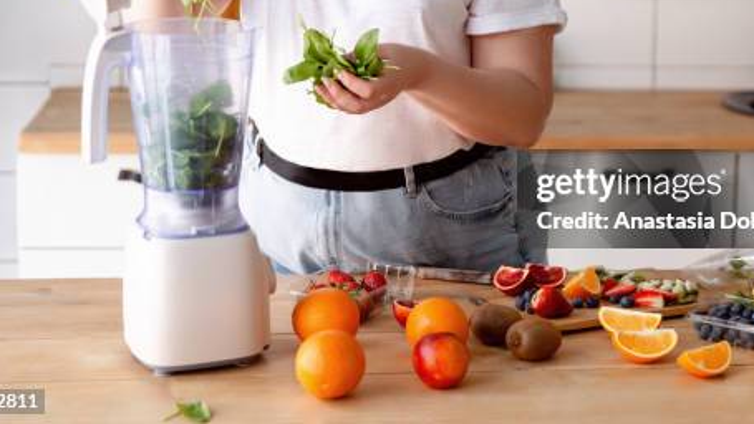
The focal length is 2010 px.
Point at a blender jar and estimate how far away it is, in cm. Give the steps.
Position in the image: (189, 123)
Edges: (189, 19), (189, 237)
Span in the image = 237 - 19 = 218 px
Real span ~ 24.0 cm
Depth = focal length * real span / span in the image = 2010 * 24.0 / 218 = 221.3 cm
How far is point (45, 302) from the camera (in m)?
2.443
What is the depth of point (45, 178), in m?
3.608
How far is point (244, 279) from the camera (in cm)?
222.8
